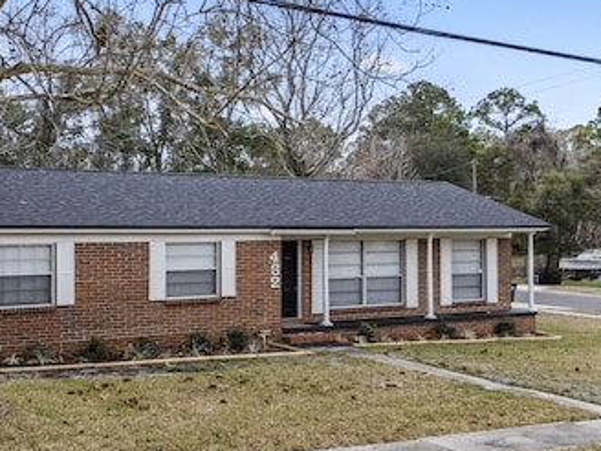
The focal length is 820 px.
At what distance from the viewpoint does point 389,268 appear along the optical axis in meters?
18.3

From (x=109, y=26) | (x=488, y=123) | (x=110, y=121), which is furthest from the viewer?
(x=488, y=123)

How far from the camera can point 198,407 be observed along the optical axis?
9.61 metres

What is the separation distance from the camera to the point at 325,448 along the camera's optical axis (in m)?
7.76

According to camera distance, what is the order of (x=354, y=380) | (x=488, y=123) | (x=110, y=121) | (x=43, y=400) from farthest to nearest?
(x=488, y=123)
(x=110, y=121)
(x=354, y=380)
(x=43, y=400)

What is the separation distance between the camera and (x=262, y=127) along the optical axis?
28534mm

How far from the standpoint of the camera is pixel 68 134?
31790 millimetres

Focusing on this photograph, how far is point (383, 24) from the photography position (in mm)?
8395

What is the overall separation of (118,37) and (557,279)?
3922 cm

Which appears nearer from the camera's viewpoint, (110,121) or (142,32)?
(142,32)

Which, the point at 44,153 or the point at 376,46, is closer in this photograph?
the point at 376,46

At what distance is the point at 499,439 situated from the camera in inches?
328

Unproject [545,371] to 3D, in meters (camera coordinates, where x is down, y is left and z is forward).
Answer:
(2.36, -3.96, 13.25)

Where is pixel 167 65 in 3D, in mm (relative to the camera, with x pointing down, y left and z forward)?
(-1941, 1610, 9858)

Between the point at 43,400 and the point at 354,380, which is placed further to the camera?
the point at 354,380

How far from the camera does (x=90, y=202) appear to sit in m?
15.3

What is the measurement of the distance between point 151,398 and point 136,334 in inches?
180

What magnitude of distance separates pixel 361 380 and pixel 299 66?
6427mm

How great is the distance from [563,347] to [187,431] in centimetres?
1059

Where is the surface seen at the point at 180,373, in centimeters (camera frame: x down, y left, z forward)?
(227, 185, 1252)

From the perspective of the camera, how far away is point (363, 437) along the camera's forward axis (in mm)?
8201

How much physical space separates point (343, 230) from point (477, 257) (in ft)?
13.5

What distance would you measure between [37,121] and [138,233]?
16.6m
